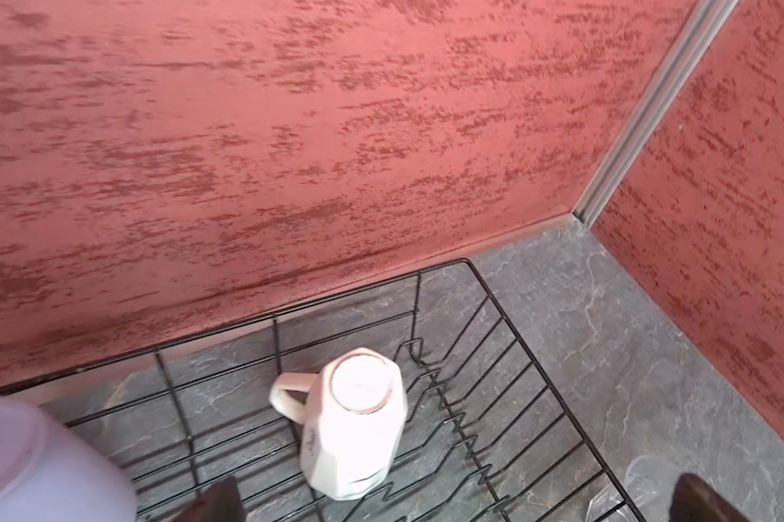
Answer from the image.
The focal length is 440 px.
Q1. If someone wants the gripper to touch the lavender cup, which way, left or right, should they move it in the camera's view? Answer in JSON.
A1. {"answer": "left"}

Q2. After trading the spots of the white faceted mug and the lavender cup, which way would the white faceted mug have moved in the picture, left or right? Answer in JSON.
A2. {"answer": "left"}

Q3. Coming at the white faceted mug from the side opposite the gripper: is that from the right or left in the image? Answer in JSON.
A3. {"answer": "left"}

